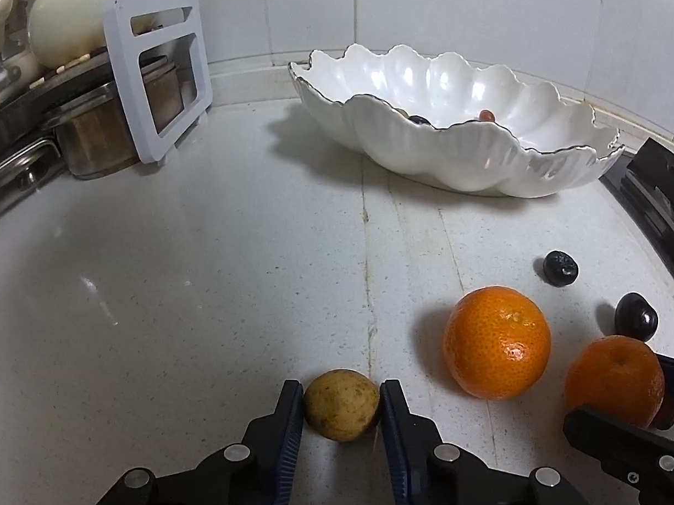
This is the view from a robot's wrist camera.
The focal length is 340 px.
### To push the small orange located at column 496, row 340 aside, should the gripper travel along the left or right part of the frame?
right

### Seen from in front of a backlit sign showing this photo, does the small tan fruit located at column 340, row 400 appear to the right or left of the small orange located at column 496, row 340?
left

